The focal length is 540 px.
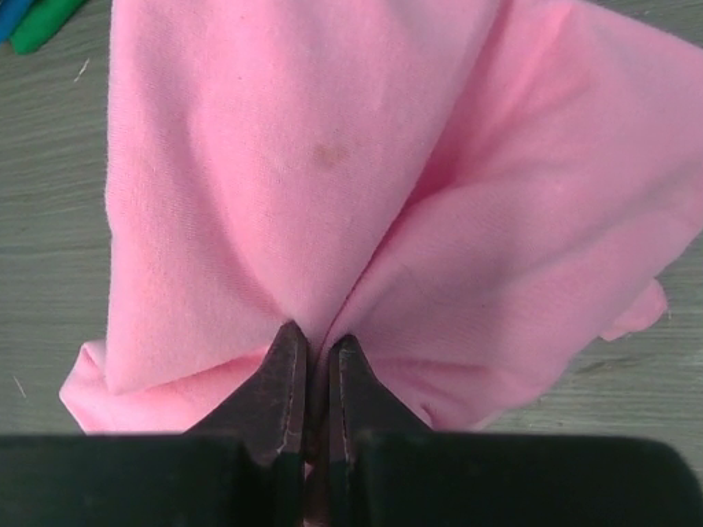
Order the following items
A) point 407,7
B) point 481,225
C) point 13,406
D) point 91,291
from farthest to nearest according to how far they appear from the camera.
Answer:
point 13,406 → point 91,291 → point 481,225 → point 407,7

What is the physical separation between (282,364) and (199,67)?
0.07 meters

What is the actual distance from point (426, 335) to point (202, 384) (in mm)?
63

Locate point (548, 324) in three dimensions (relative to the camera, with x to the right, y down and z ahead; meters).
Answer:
(0.051, 0.016, 0.141)

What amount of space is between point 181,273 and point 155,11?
60mm

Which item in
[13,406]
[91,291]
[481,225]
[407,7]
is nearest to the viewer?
[407,7]

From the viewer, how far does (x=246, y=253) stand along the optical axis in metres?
0.13

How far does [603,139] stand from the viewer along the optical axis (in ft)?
0.41

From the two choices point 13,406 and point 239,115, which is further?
point 13,406

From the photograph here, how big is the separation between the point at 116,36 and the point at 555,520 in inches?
5.16

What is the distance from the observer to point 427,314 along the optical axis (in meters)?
0.14

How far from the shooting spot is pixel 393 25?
0.11 meters

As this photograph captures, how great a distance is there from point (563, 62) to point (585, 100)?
10 mm

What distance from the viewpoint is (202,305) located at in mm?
132

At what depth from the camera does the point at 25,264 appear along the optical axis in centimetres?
47.3

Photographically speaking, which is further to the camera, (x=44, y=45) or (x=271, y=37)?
(x=44, y=45)

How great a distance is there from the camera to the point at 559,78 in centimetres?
12.4

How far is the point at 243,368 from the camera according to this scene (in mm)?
142

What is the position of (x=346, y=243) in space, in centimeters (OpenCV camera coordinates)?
(-0.1, -0.5, 12.8)

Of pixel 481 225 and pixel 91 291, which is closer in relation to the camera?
pixel 481 225

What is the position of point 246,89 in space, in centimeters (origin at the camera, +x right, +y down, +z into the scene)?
(-2.3, -3.8, 11.9)

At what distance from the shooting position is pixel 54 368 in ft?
1.54
